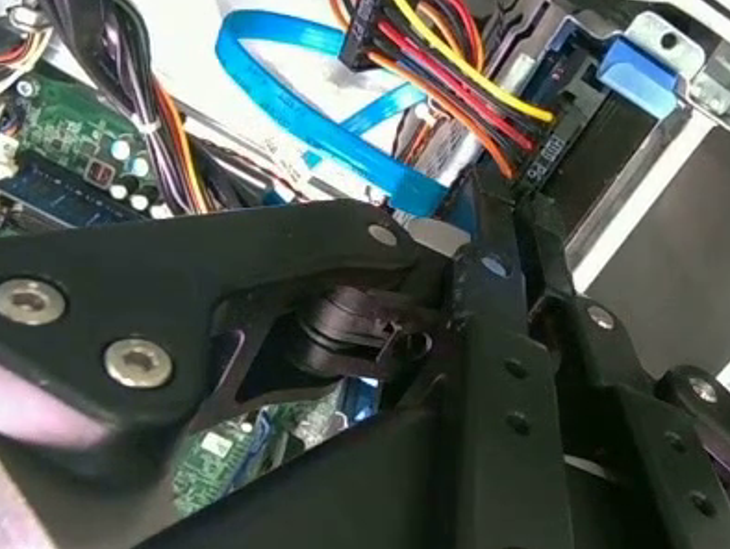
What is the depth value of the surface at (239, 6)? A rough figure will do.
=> 31 cm.
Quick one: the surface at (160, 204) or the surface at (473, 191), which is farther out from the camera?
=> The surface at (160, 204).
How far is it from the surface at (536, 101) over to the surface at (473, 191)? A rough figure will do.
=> 3 cm.
